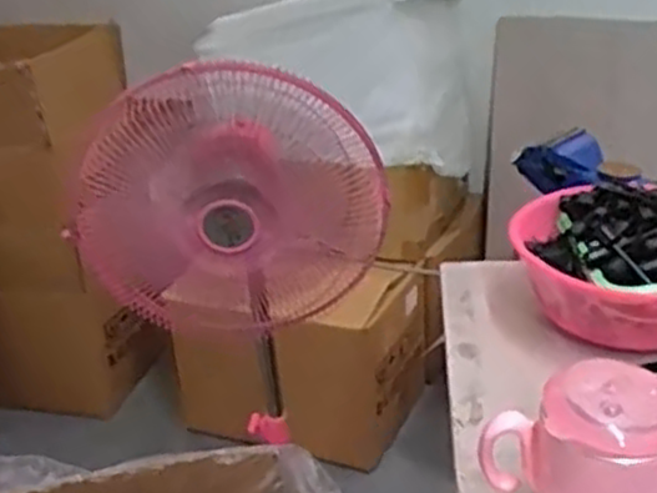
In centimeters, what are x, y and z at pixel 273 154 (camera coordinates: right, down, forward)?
(-6.3, -10.5, 105.1)

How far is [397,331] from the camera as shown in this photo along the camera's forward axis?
5.403 ft

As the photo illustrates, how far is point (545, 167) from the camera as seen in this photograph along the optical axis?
0.901 metres

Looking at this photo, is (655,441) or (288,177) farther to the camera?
(288,177)

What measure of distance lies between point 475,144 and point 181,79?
1053 mm

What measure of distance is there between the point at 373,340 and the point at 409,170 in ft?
1.138

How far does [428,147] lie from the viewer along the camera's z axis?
174.3 centimetres

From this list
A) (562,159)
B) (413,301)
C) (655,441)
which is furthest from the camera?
(413,301)

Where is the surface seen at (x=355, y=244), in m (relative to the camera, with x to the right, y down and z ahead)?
(0.031, -0.003, 1.032)

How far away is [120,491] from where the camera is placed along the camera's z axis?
103.3 centimetres

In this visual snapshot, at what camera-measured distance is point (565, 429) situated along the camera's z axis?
1.628 feet

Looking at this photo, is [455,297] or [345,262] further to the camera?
[345,262]

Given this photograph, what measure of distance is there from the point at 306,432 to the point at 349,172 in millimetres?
628

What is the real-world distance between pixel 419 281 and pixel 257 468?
0.686 meters

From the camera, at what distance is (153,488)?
1041mm

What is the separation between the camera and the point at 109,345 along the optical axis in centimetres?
193.8

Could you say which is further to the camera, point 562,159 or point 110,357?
point 110,357

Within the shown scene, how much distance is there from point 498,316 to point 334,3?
1.044 m

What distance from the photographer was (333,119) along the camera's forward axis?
3.506ft

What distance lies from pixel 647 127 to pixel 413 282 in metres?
0.515

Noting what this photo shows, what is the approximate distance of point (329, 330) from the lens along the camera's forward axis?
1519mm

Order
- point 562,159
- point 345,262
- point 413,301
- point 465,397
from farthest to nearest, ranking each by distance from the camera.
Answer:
point 413,301 → point 345,262 → point 562,159 → point 465,397

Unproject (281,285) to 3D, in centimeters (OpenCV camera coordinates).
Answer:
(-5.7, 4.6, 109.8)
